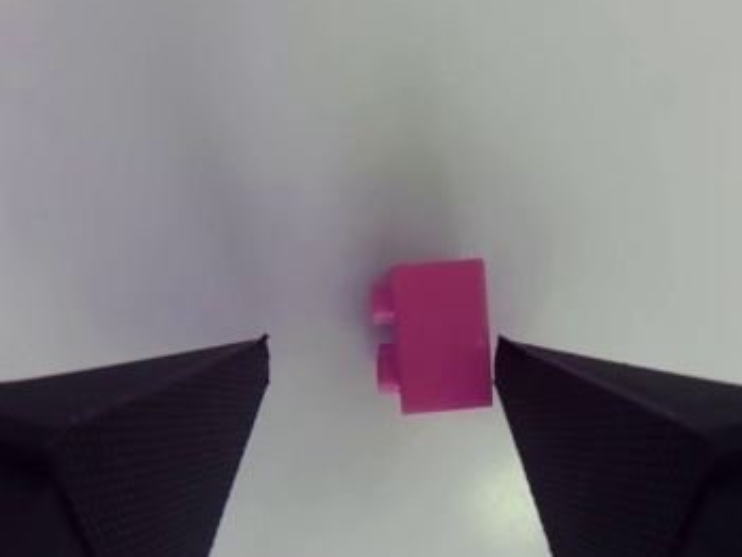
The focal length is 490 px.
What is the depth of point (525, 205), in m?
0.130
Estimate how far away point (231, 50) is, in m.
0.134
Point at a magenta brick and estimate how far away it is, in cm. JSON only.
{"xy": [433, 336], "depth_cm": 9.9}
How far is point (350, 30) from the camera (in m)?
0.135
